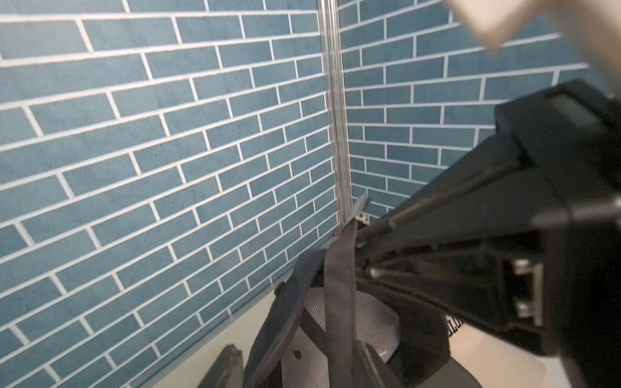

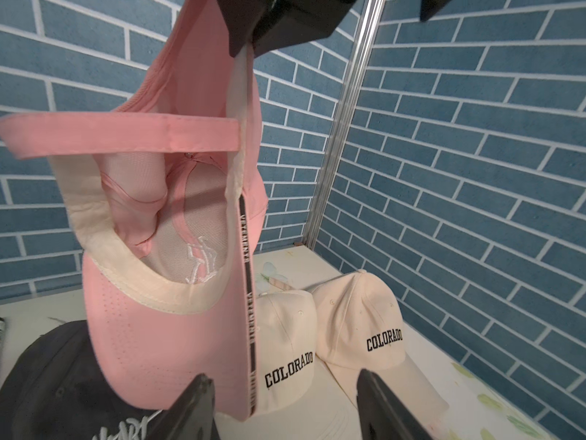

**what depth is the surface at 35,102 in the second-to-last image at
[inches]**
12 in

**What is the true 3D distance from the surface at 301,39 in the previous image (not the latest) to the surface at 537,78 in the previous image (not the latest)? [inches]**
17 in

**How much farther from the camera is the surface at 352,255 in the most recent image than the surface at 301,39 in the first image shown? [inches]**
4 in

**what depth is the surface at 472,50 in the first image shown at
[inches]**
19 in

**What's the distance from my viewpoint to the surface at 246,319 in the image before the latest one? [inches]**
22 in

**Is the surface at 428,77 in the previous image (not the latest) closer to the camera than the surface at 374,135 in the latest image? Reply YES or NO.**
YES

